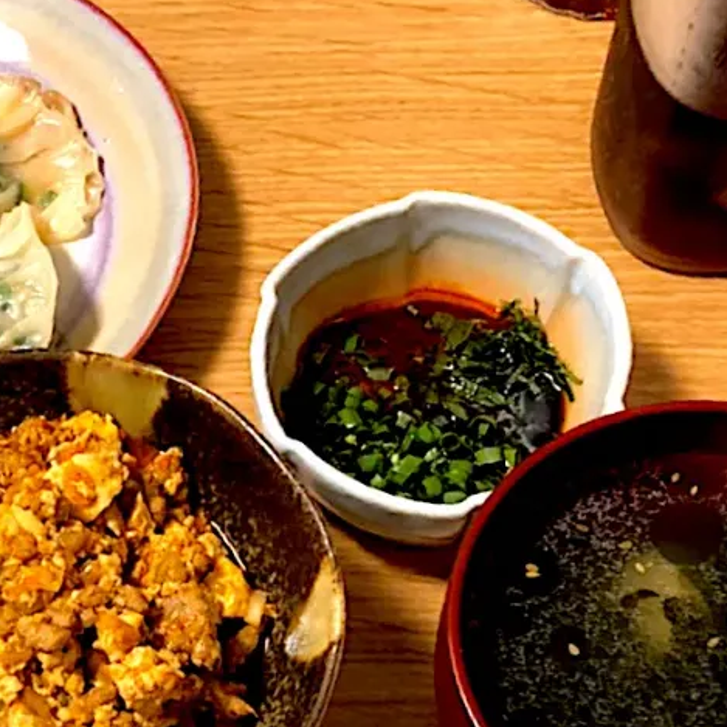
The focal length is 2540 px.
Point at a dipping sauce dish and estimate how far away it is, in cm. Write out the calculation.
Position in the image: (441, 270)
Edges: (254, 394), (602, 261)
Apparent span = sqrt((602 - 254)**2 + (394 - 261)**2) = 373 px
Real span ~ 10.8 cm
Distance from the camera = focal length * real span / apparent span = 2540 * 10.8 / 373 = 73.5 cm
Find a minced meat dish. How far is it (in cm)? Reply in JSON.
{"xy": [34, 650], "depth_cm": 66.7}
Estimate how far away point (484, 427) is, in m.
0.732
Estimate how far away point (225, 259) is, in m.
0.795
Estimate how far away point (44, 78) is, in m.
0.821
